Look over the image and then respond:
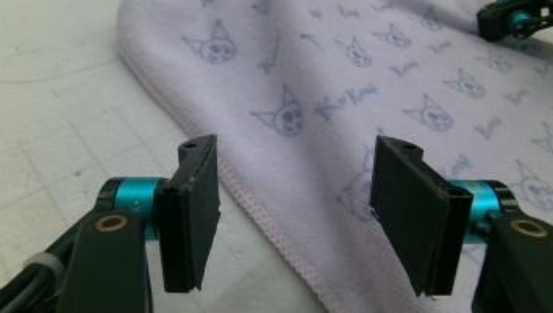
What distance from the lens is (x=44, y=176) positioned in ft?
0.41

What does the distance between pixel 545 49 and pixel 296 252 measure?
307 millimetres

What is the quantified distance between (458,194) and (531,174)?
15.5 centimetres

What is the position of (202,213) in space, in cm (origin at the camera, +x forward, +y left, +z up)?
(7.9, 1.7, -1.3)

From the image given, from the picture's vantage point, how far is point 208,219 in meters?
0.08

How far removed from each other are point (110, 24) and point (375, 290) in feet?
0.63

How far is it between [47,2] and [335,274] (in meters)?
0.21

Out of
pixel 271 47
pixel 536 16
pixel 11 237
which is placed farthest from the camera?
pixel 536 16

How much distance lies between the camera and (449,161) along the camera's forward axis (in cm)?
17.9

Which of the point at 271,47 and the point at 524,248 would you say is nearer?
the point at 524,248

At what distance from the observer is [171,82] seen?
162 mm

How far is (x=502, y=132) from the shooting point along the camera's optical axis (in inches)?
8.21

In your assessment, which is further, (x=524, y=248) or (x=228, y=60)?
(x=228, y=60)

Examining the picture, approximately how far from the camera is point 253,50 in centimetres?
18.1

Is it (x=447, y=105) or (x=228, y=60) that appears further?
(x=447, y=105)

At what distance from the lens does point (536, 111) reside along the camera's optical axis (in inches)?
9.18

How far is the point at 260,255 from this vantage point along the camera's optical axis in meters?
0.13

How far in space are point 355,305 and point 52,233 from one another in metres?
0.10

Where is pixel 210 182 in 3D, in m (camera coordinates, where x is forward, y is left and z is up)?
(0.086, 0.017, -0.007)

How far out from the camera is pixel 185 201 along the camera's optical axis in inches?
2.74

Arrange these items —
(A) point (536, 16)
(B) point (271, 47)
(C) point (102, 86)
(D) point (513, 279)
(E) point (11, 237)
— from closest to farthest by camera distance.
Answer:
(D) point (513, 279)
(E) point (11, 237)
(C) point (102, 86)
(B) point (271, 47)
(A) point (536, 16)

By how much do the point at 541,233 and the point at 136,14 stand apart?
0.609ft

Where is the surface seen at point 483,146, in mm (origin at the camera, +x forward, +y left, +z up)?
(195, -116, 6)
